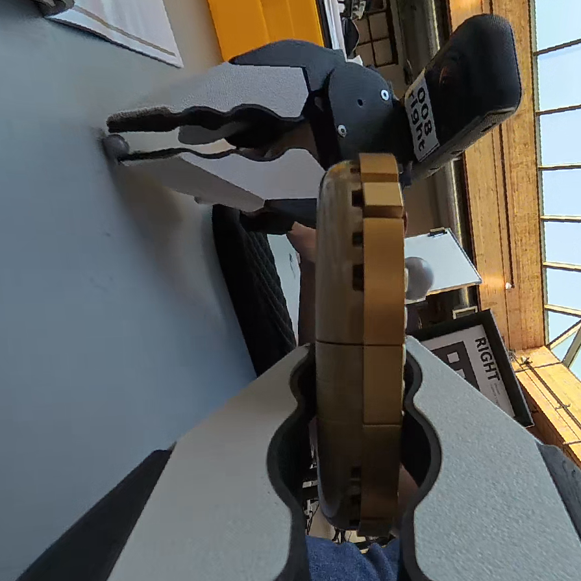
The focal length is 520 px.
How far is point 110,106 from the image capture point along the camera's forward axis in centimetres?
27.4

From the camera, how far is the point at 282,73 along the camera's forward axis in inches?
11.45

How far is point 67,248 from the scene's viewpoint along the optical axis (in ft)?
0.656

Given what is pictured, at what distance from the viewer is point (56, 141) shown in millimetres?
215

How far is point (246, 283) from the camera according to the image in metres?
0.400

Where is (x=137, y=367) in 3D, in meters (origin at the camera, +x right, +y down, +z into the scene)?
(-0.061, 0.035, 0.226)

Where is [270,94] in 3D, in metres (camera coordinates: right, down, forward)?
(-0.005, -0.091, 0.285)

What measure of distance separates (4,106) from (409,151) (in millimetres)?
209

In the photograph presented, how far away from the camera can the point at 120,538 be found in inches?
3.00

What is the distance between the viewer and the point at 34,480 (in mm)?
146

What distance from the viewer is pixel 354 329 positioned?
101 mm

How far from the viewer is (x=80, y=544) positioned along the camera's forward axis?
76 mm

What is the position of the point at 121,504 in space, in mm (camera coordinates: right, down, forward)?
(-26, 35, 83)

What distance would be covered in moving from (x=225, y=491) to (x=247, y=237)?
34.2 cm
